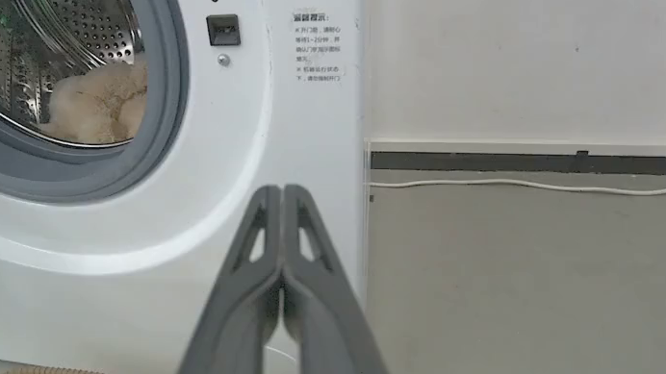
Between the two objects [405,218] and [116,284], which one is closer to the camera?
[116,284]

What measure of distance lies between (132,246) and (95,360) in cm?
22.1

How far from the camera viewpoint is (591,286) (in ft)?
2.484

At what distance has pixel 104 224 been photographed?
0.451m

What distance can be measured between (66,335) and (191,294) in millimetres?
213

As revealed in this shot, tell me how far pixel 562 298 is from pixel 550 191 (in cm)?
25.7

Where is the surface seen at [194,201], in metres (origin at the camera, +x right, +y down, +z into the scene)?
(-0.127, 0.013, 0.418)

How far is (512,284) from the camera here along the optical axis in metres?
0.764

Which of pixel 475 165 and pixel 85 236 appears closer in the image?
pixel 85 236

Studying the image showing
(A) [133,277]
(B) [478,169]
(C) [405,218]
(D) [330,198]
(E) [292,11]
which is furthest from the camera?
(B) [478,169]

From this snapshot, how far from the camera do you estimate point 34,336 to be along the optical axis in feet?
1.838

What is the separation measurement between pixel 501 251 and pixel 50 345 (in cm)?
69.5

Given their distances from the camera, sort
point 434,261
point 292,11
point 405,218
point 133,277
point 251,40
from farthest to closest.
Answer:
point 405,218 > point 434,261 > point 133,277 > point 251,40 > point 292,11

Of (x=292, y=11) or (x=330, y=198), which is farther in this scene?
(x=330, y=198)

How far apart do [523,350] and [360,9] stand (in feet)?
1.828

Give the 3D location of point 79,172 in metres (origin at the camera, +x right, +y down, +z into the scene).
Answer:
(-0.251, -0.014, 0.435)

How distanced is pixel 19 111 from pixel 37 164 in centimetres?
11.3

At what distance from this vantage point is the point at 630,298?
73.6 cm

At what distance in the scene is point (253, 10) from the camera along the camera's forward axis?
1.019 feet

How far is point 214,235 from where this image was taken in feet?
1.348

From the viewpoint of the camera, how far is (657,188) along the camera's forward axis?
91.4cm

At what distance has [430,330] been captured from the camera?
0.701m

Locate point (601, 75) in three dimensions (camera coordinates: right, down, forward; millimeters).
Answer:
(449, -190, 847)
